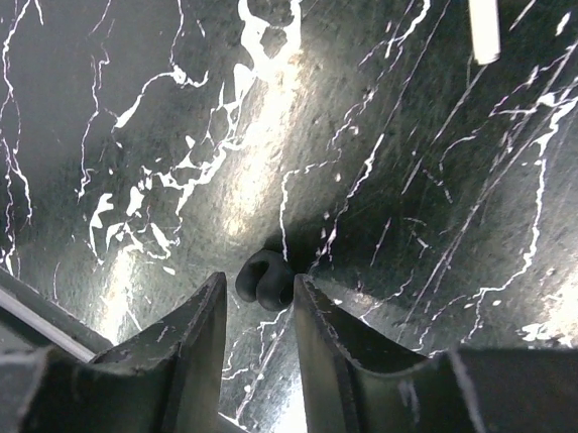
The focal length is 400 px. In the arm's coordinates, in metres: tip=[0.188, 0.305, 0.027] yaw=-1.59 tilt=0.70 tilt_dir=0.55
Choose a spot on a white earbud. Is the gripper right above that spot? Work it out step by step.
White earbud: at (487, 16)
Spot straight below the gripper: (262, 276)
Offset right in the picture: about 0.066 m
Offset up in the picture: about 0.086 m
Picture right, in the arm's axes = (cos(yaw), sin(yaw)) = (cos(-1.59), sin(-1.59)) = (-0.019, -1.000)
Picture up, in the arm's axes = (-sin(yaw), cos(yaw)) = (1.000, -0.019)
Move = offset right * picture right + offset up * picture up = 0.066 * (-0.019, -1.000) + 0.086 * (1.000, -0.019) = (0.085, -0.068) m
Target = tip + move = (0.188, 0.305) + (0.085, -0.068) = (0.273, 0.237) m
Distance to move = sqrt(0.085^2 + (-0.068)^2) = 0.109 m
Lined up (within 0.02 m)? 0.109 >= 0.02, so no
